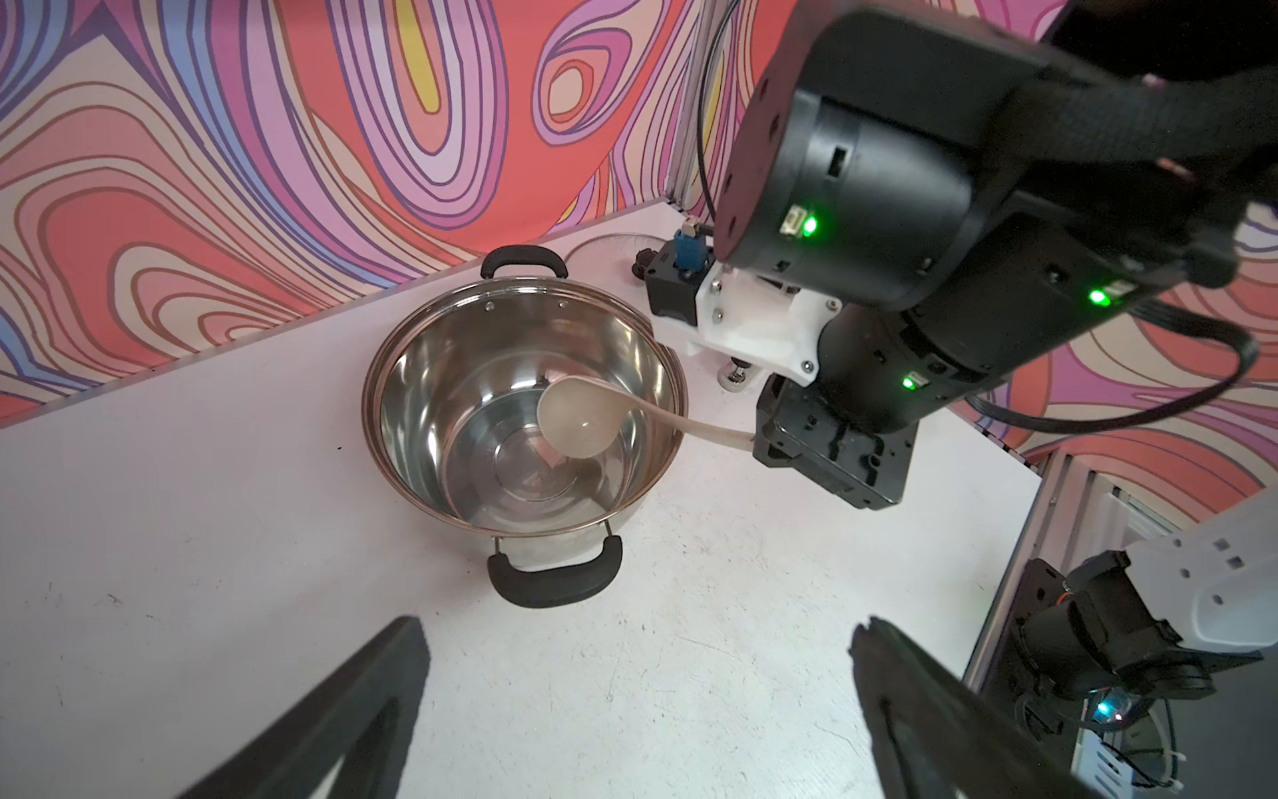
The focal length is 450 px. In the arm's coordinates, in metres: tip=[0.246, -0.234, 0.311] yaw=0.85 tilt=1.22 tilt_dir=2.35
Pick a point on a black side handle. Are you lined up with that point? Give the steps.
Black side handle: at (570, 584)
Going straight down, the gripper lands at: (570, 776)
Error right in the picture ≈ -0.014 m
Error up in the picture ≈ 0.078 m
Picture right, in the arm's axes = (cos(yaw), sin(yaw)) = (cos(0.85), sin(0.85)) = (0.660, 0.751)
Picture up, in the arm's axes = (-sin(yaw), cos(yaw)) = (-0.751, 0.660)
Move = error right × picture right + error up × picture up = -0.014 × (0.660, 0.751) + 0.078 × (-0.751, 0.660) = (-0.068, 0.041) m
Target = tip + move = (0.246, -0.234) + (-0.068, 0.041) = (0.178, -0.193) m
Length of the move = √((-0.068)² + 0.041²) = 0.079 m
Lined up (within 0.02 m)? 0.079 ≥ 0.02, so no
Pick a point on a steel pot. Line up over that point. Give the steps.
Steel pot: at (468, 361)
Going straight down, the gripper lands at: (570, 776)
Error right in the picture ≈ -0.132 m
Error up in the picture ≈ 0.289 m
Picture right, in the arm's axes = (cos(yaw), sin(yaw)) = (cos(0.85), sin(0.85)) = (0.660, 0.751)
Picture up, in the arm's axes = (-sin(yaw), cos(yaw)) = (-0.751, 0.660)
Move = error right × picture right + error up × picture up = -0.132 × (0.660, 0.751) + 0.289 × (-0.751, 0.660) = (-0.304, 0.092) m
Target = tip + move = (0.246, -0.234) + (-0.304, 0.092) = (-0.058, -0.142) m
Length of the move = √((-0.304)² + 0.092²) = 0.318 m
Lined up to begin with (within 0.02 m)? 0.318 ≥ 0.02, so no
